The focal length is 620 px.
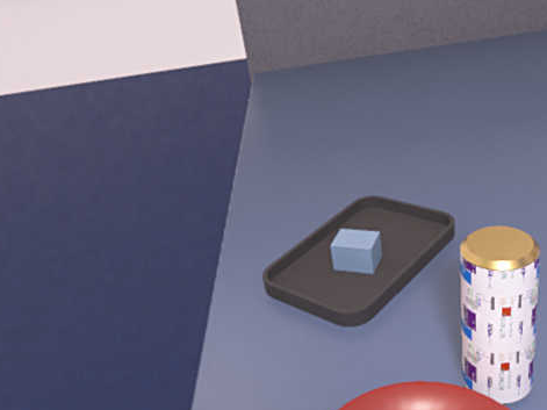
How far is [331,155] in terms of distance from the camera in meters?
0.924

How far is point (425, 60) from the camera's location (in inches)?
49.07

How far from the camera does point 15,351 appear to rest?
2.060 metres

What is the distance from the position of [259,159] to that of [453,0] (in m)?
0.622

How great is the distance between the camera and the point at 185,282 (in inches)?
88.33

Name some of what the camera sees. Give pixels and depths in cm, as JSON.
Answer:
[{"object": "tray", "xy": [358, 290], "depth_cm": 61.9}, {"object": "can", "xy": [498, 311], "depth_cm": 42.2}, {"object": "block", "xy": [357, 251], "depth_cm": 63.4}]

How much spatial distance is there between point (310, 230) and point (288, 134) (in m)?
0.317

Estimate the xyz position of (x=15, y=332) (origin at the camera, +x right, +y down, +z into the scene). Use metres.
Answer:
(-0.883, 0.439, 2.152)

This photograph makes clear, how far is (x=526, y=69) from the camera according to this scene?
3.642 feet

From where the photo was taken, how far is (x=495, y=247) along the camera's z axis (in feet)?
1.380

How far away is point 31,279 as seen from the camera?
244.8cm

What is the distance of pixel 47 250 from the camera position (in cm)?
263.6

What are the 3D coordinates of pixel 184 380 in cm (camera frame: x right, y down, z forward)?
(-25.9, 50.9, 179.9)

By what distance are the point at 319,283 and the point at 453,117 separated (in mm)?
461
